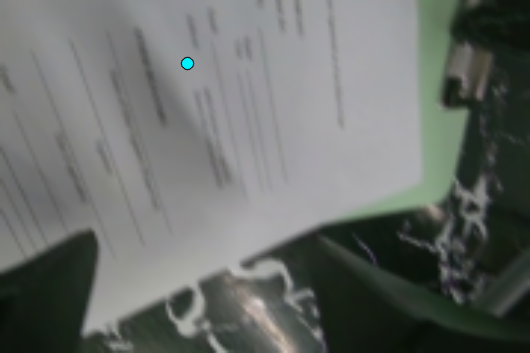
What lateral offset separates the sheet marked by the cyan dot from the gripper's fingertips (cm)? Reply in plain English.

Looks like 0.7 centimetres left.

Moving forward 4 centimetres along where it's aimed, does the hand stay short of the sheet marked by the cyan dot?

Yes

